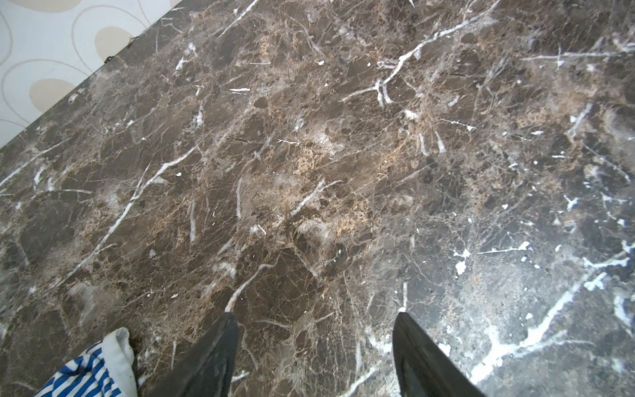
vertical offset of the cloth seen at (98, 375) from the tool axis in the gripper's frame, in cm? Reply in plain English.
You'd move 12.8 centimetres down.

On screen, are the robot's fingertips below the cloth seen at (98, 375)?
No.

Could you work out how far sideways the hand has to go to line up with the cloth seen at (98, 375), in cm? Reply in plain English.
About 18.8 centimetres to the left, I think.

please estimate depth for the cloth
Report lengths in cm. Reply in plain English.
I'd say 19.2 centimetres.

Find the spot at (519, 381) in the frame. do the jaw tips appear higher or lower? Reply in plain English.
The jaw tips are higher in the frame.

